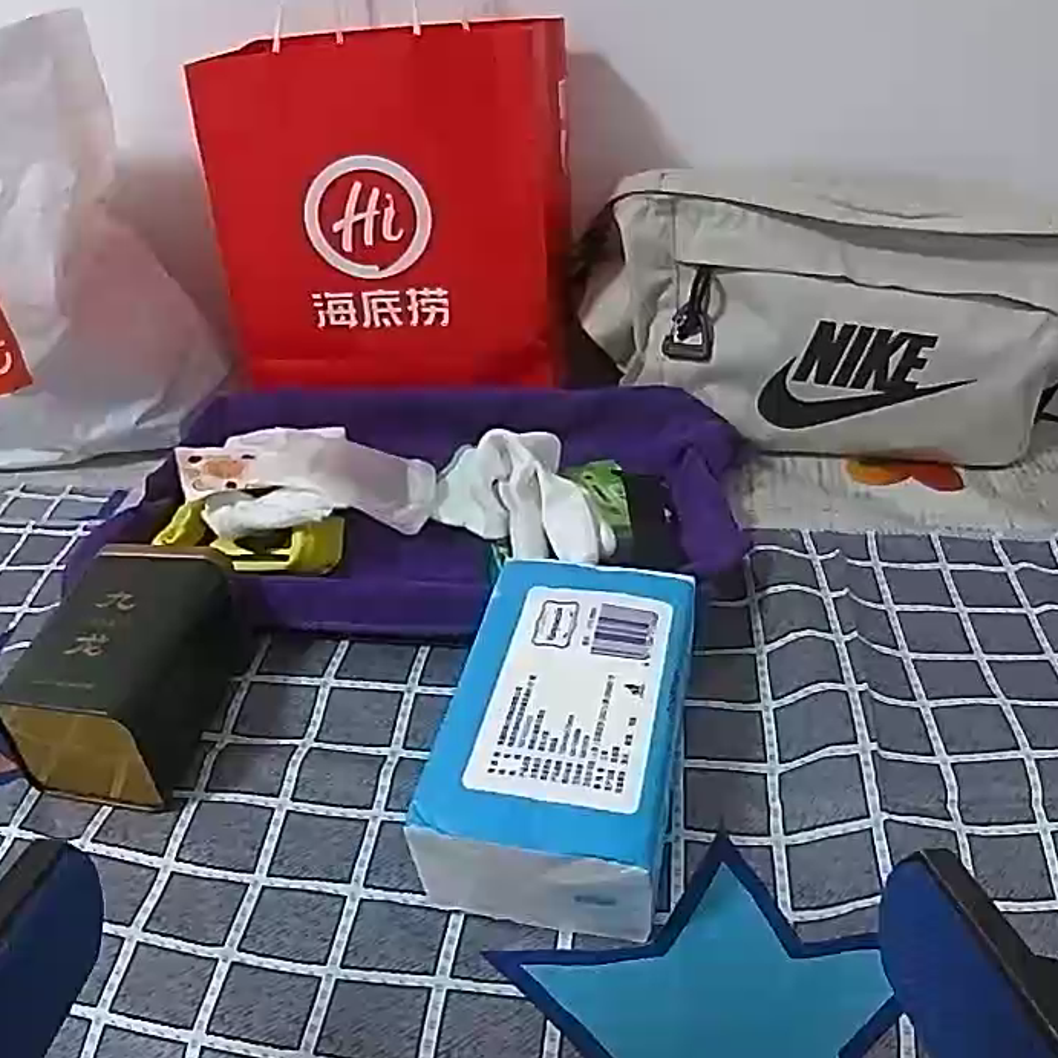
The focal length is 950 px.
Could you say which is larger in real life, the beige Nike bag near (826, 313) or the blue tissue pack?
The beige Nike bag
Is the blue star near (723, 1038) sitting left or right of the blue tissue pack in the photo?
Right
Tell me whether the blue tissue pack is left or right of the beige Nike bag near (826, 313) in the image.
Left
